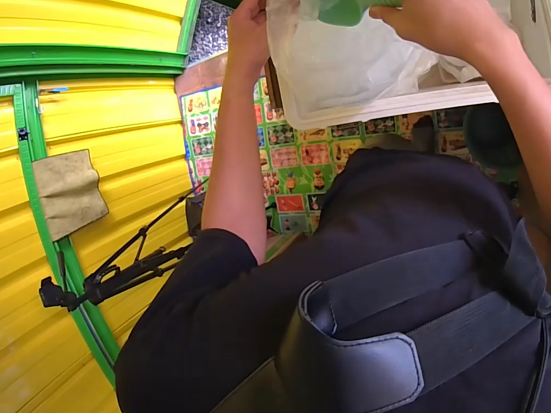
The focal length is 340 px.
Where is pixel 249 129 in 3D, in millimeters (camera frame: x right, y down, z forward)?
(-36, -98, 430)

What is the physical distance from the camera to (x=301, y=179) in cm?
144.9

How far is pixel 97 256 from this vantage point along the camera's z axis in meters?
1.112

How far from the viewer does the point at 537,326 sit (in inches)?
6.67

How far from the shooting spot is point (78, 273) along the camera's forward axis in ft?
3.280

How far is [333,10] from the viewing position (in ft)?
1.262

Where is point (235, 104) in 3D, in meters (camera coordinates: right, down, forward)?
(-0.054, -0.127, 0.417)

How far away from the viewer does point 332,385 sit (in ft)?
0.507

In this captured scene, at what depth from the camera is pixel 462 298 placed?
200mm

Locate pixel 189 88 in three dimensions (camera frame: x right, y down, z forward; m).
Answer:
(-0.457, -0.576, 1.604)

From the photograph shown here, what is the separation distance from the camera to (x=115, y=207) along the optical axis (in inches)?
48.19

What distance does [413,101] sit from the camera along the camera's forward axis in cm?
48.7
